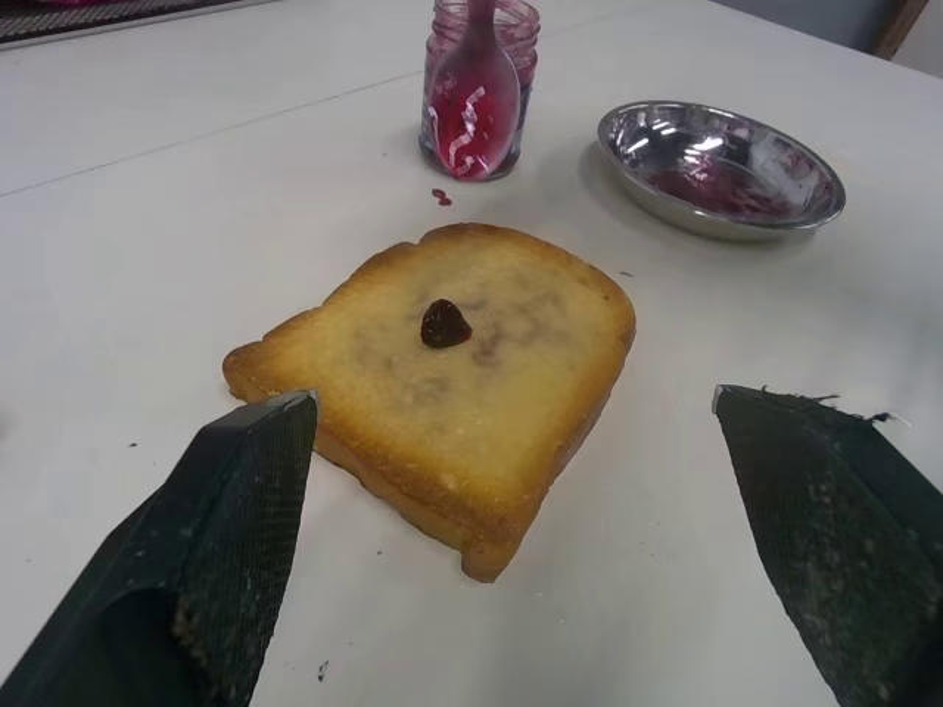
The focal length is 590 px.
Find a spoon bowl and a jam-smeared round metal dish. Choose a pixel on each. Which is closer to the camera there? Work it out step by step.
Spoon bowl: pixel (481, 99), depth: about 28.4 cm
Jam-smeared round metal dish: pixel (722, 167), depth: about 36.1 cm
Compare the depths: 28.4 < 36.1
Closer: spoon bowl
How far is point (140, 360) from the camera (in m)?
0.208
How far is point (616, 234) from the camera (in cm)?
30.4
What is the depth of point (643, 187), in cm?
30.0
